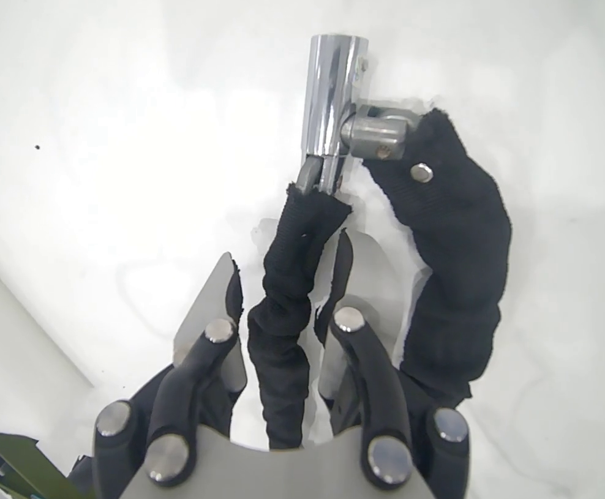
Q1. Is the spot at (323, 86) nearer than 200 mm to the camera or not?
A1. yes

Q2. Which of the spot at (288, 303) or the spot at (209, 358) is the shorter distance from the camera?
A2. the spot at (209, 358)

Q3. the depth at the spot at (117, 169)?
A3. 139 mm

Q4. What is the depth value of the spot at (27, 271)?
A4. 189 mm

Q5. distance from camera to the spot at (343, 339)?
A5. 84 mm

